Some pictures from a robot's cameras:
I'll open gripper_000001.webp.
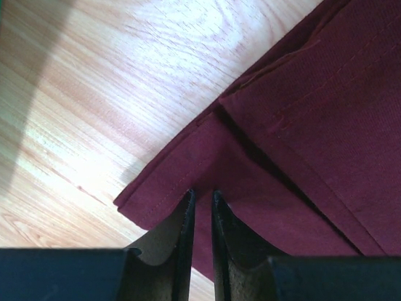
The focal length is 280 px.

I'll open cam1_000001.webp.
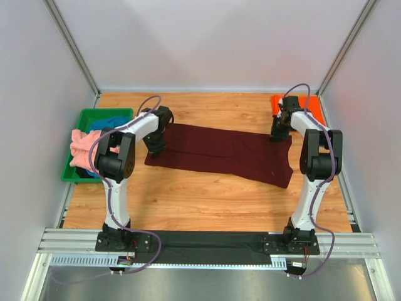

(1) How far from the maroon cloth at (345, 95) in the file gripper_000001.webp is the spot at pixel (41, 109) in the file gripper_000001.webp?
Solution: 6 inches
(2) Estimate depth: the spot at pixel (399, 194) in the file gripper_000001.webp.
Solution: 5 inches
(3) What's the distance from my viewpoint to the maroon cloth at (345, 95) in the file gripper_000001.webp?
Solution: 4 inches
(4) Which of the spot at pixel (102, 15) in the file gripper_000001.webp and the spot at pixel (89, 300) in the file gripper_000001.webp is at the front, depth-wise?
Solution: the spot at pixel (89, 300) in the file gripper_000001.webp
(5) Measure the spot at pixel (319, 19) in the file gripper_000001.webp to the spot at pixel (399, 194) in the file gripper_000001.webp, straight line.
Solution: 3 inches
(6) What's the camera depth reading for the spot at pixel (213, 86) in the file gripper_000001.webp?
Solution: 5 inches
